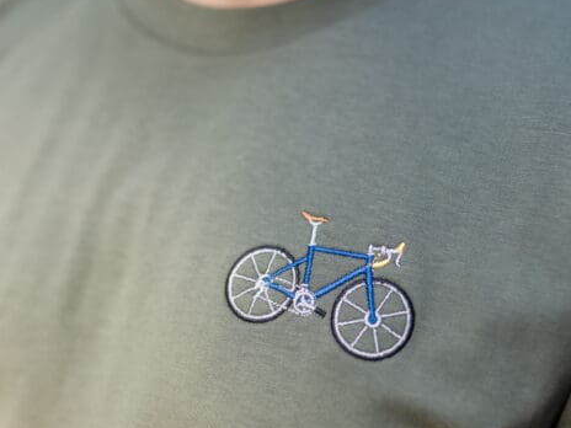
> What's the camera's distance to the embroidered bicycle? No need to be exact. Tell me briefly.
The embroidered bicycle sits about 669 millimetres away.
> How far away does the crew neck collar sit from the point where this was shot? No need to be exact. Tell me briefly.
Roughly 761 millimetres from the viewpoint.
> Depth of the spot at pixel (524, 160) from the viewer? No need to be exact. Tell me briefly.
About 684 millimetres.
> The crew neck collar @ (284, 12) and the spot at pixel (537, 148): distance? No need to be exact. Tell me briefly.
They're about 142 millimetres apart.
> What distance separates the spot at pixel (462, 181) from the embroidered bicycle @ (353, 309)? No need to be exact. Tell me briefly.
Best guess: 67 millimetres.
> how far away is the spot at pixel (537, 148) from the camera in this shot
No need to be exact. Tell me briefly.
Approximately 685 millimetres.
